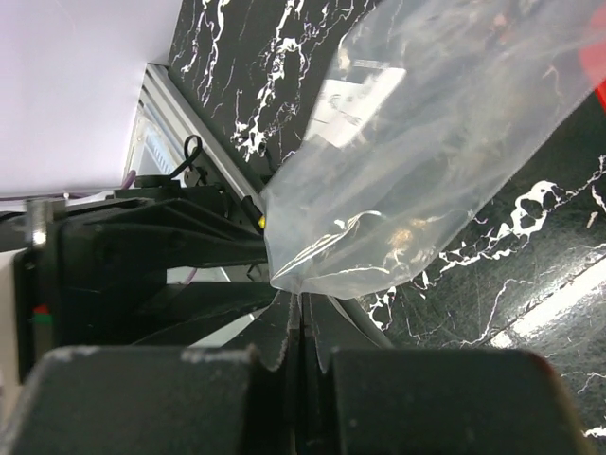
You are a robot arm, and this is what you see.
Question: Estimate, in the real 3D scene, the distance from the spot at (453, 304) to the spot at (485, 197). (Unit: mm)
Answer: 95 millimetres

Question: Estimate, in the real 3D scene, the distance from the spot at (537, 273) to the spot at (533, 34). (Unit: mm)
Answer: 166 millimetres

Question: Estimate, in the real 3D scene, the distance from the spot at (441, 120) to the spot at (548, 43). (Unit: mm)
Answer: 81 millimetres

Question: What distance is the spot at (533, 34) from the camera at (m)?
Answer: 0.249 metres

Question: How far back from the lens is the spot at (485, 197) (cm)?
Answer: 28.5 centimetres

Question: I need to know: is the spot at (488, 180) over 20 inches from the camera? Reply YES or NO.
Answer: NO

